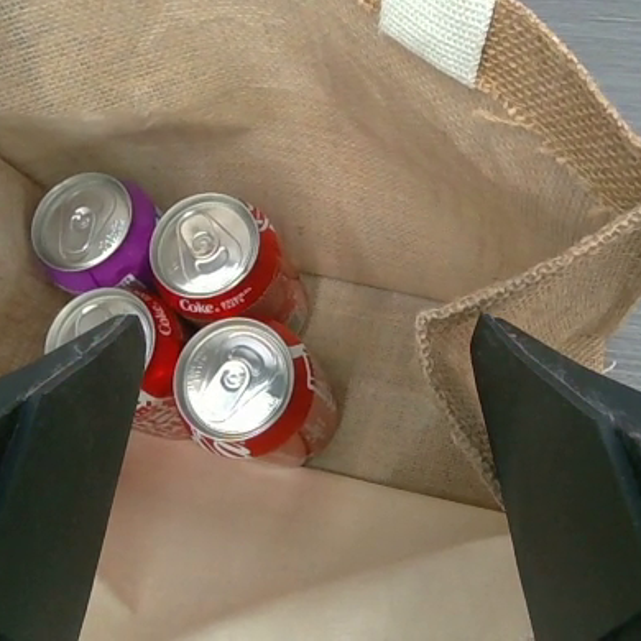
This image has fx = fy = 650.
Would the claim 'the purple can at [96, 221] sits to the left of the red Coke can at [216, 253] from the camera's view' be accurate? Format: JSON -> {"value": "yes"}
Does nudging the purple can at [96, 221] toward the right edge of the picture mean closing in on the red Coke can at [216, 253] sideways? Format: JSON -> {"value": "yes"}
